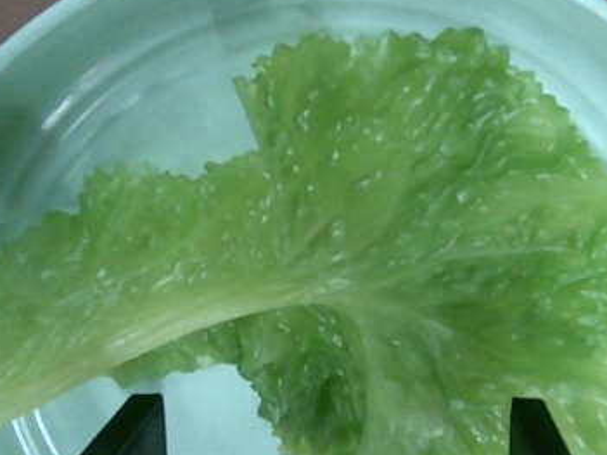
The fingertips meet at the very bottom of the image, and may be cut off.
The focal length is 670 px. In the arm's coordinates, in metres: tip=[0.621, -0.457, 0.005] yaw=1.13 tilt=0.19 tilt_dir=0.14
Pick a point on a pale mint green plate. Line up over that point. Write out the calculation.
Pale mint green plate: at (118, 76)
Going straight down, the gripper lands at: (337, 442)
Gap right in the picture: about -0.042 m
Gap up in the picture: about 0.090 m
Picture right, in the arm's axes = (cos(yaw), sin(yaw)) = (cos(1.13), sin(1.13)) = (0.427, 0.904)
Picture up, in the arm's axes = (-sin(yaw), cos(yaw)) = (-0.904, 0.427)
Move = gap right * picture right + gap up * picture up = -0.042 * (0.427, 0.904) + 0.090 * (-0.904, 0.427) = (-0.099, 0.000) m
Target = tip + move = (0.621, -0.457) + (-0.099, 0.000) = (0.522, -0.457) m
Distance to move = sqrt((-0.099)^2 + 0.000^2) = 0.099 m
Lined up before moving (within 0.02 m)? 0.099 >= 0.02, so no
